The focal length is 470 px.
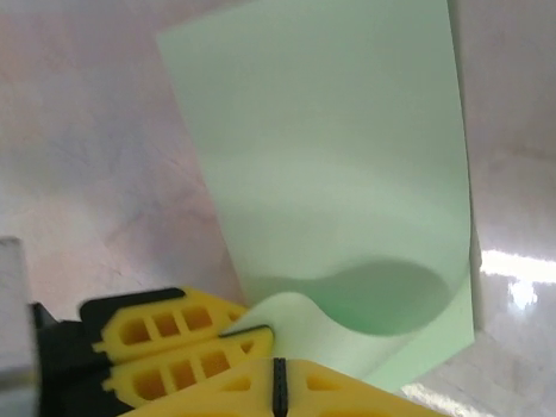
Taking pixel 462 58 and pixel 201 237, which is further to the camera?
pixel 201 237

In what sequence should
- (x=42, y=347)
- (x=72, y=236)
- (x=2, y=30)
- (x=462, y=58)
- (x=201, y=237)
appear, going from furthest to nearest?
1. (x=72, y=236)
2. (x=2, y=30)
3. (x=201, y=237)
4. (x=42, y=347)
5. (x=462, y=58)

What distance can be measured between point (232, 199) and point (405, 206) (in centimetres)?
7.2

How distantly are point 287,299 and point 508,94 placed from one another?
0.105 meters

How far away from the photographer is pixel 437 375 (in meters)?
0.143

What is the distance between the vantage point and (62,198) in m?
0.293

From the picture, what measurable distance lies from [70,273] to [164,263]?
0.446 feet

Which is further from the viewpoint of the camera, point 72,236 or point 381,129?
point 72,236

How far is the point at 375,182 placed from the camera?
13.3 cm

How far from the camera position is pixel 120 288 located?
0.923 feet

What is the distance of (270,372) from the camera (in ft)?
0.268

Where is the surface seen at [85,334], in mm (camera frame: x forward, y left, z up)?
(156, 65, -42)

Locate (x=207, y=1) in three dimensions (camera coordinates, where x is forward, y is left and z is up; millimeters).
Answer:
(151, 23, 67)

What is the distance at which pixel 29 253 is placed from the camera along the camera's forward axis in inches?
15.13

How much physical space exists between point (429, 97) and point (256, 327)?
10.7 centimetres

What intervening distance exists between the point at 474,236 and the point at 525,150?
0.025m

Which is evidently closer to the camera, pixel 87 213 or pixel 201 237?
pixel 201 237

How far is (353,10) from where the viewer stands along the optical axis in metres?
0.119

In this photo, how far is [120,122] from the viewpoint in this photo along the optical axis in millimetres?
214

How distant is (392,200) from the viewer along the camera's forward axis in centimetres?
13.1

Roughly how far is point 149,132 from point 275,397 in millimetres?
152

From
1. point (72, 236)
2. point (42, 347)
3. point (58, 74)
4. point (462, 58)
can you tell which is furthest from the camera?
point (72, 236)

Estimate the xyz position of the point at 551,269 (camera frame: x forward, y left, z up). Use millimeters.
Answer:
(109, -64, -14)
